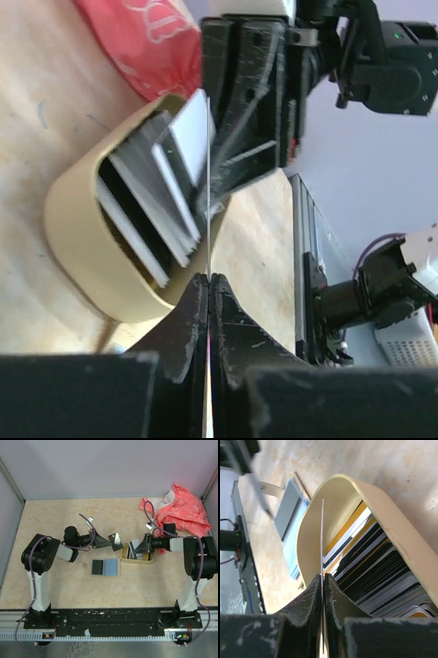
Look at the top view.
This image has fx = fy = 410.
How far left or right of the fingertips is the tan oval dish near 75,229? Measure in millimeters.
65 mm left

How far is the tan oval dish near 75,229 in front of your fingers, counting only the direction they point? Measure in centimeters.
4.8 cm

